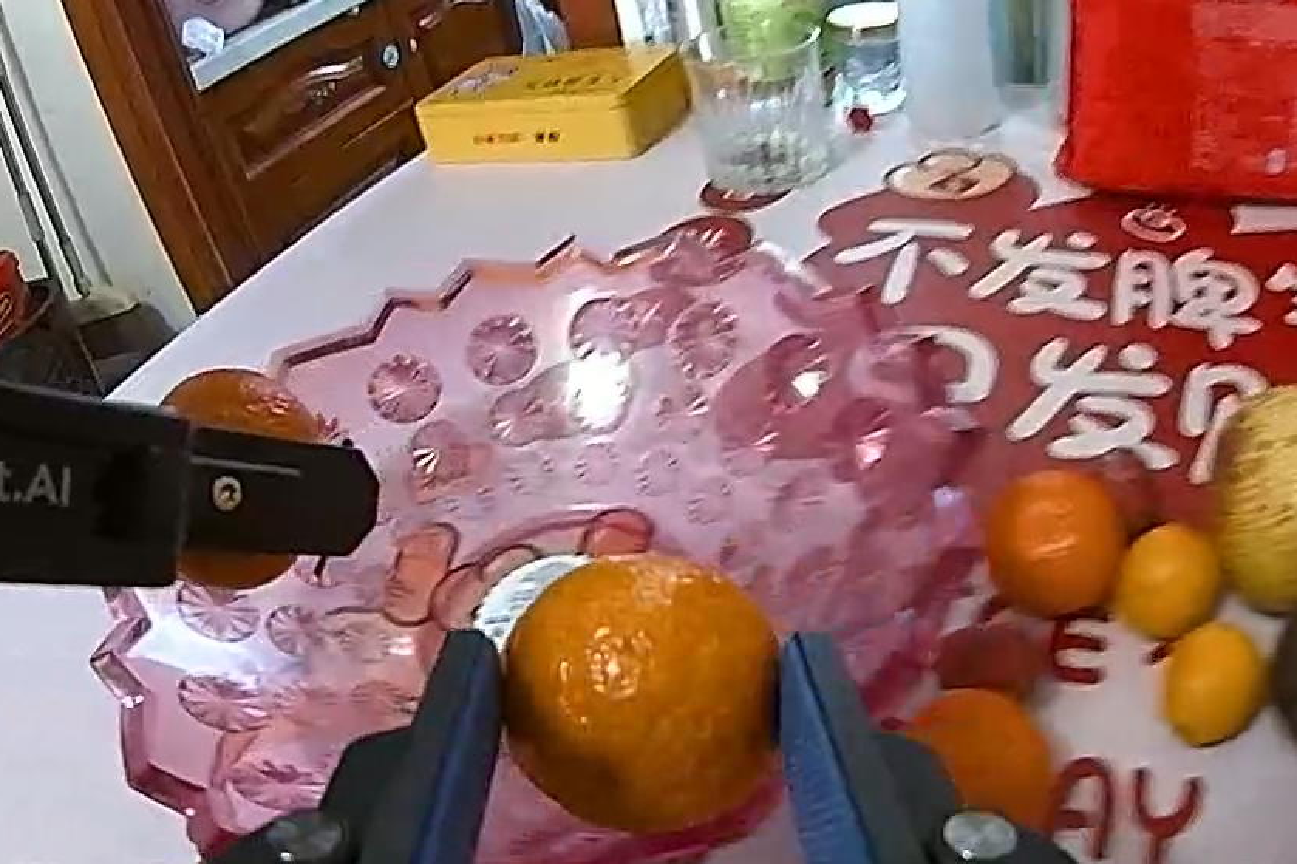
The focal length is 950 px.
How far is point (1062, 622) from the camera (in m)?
0.279
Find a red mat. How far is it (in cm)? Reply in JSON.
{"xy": [1130, 289], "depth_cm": 40.9}
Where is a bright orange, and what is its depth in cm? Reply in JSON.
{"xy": [643, 691], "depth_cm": 11.5}
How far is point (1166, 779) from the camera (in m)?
0.226
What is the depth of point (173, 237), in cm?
128.5
